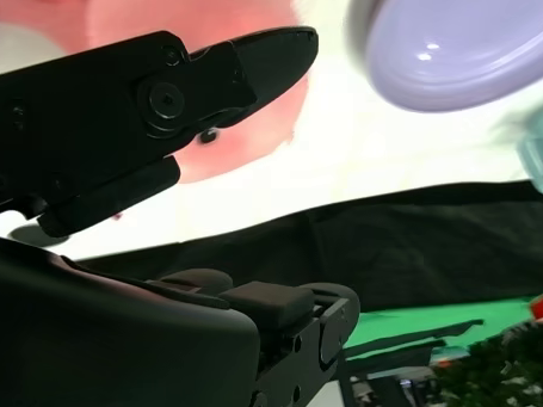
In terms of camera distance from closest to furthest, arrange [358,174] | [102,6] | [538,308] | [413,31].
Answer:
[102,6], [413,31], [358,174], [538,308]

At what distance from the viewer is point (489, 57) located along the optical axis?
1.237 feet

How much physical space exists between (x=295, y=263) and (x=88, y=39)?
27.76 inches

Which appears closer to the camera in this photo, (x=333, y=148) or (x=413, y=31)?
(x=413, y=31)

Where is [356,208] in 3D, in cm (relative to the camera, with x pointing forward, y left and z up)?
(90.9, -16.3, -0.9)

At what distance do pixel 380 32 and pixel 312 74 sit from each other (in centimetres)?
6.4

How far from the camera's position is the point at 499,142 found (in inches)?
21.08

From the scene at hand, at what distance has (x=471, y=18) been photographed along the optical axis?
33.6 cm

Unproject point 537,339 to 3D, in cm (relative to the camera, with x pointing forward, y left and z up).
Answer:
(362.7, -208.7, -106.7)

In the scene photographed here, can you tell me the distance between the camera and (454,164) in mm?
560

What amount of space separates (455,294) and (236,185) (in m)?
0.594

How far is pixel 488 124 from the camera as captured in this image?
490mm

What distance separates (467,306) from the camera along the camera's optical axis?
914 mm

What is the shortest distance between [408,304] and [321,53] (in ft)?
2.108

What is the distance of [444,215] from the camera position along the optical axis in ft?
3.043

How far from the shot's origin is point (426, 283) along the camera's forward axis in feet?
2.912

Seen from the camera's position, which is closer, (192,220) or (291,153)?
(291,153)

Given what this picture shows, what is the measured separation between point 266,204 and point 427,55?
0.831 feet

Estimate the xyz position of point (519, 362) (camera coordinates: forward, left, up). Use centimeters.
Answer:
(366.0, -196.5, -125.6)

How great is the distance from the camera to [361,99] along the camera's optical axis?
40.5 cm

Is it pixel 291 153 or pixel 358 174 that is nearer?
pixel 291 153

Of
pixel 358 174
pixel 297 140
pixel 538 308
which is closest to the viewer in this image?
pixel 297 140

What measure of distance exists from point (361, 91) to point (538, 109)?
0.719 feet
